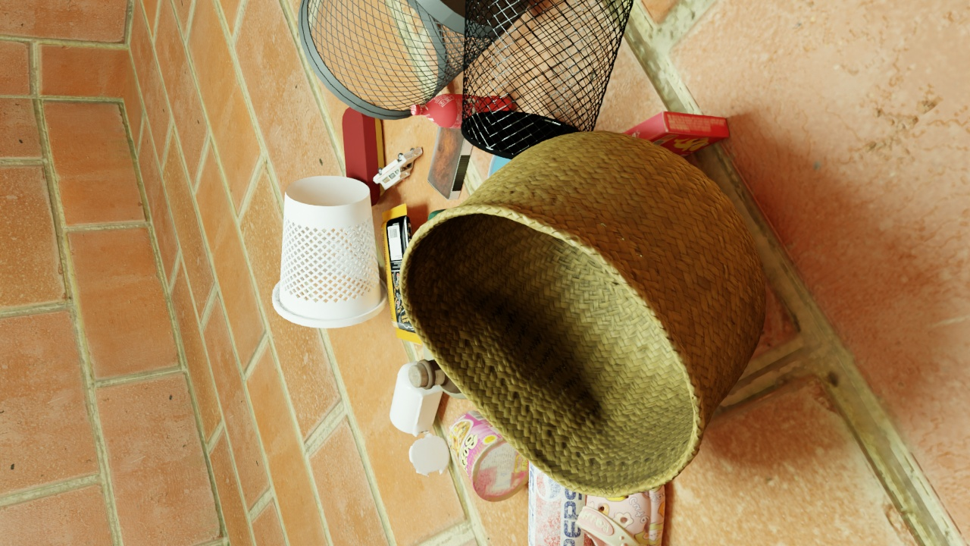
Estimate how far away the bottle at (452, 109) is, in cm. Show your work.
Endpoints: (409, 109), (515, 109)
True size ≈ 13.2 cm
Apparent size = 515 − 409 = 106 px
Focal length ≈ 700 px
Distance from the camera = focal length × true size / apparent size = 700 × 13.2 / 106 = 87.2 cm
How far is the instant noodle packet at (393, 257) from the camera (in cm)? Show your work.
Endpoints: (394, 207), (406, 341)
True size ≈ 22.1 cm
Apparent size = √((406 − 394)² + (341 − 207)²) = 135 px
Distance from the camera = focal length × true size / apparent size = 700 × 22.1 / 135 = 114.6 cm
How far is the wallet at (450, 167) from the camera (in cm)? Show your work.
Endpoints: (458, 128), (444, 197)
True size ≈ 10.2 cm
Apparent size = √((458 − 444)² + (197 − 128)²) = 70 px
Distance from the camera = focal length × true size / apparent size = 700 × 10.2 / 70 = 102.0 cm
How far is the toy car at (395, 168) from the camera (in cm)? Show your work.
Endpoints: (376, 184), (422, 147)
True size ≈ 9.4 cm
Apparent size = √((422 − 376)² + (184 − 147)²) = 59 px
Distance from the camera = focal length × true size / apparent size = 700 × 9.4 / 59 = 111.5 cm
